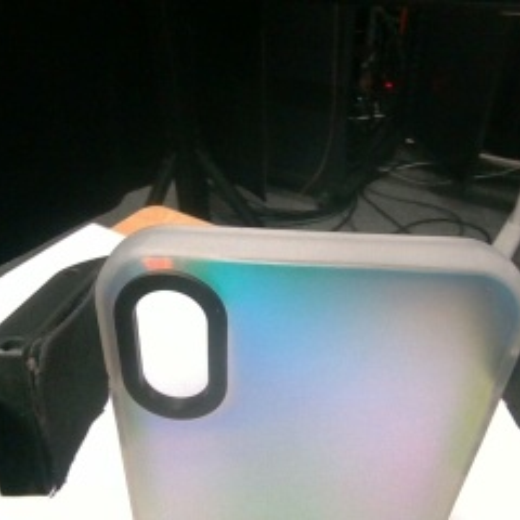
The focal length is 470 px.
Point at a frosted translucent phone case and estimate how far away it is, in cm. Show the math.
Location: (367, 330)
Edges: (109, 373), (508, 373)
Apparent size = 508 - 109 = 399 px
Physical size ≈ 6.5 cm
Distance = focal length × physical size / apparent size = 470 × 6.5 / 399 = 7.7 cm
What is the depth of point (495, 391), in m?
0.077
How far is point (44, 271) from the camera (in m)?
0.503
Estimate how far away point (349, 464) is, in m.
0.085
